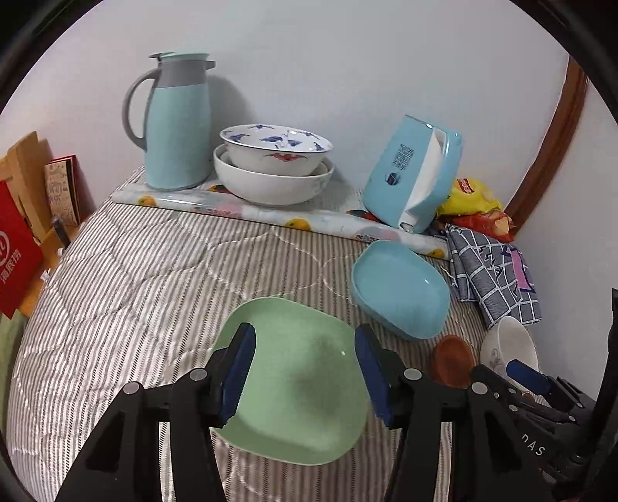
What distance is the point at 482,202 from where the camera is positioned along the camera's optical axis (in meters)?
0.393

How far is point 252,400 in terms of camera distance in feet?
0.592

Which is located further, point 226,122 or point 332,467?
point 226,122

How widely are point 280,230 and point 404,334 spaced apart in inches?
8.70

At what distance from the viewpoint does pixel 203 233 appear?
0.309 m

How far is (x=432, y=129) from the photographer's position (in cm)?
28.1

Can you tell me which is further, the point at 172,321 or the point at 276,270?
the point at 276,270

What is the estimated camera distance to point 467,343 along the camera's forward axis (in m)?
0.283

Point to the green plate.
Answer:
[297, 380]

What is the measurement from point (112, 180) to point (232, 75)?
41.0 cm

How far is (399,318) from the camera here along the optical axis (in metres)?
0.285

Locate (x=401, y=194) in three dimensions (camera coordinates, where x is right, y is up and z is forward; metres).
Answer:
(0.159, 0.122, 0.356)

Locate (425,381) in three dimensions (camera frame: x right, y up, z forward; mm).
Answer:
(43, -40, 70)

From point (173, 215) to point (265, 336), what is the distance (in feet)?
0.799

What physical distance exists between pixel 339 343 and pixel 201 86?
1.345 ft

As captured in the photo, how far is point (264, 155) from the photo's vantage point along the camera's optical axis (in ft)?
0.923

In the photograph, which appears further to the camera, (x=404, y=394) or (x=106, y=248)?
(x=106, y=248)

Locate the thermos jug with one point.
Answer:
[175, 124]

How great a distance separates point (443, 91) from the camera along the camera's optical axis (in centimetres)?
31.9
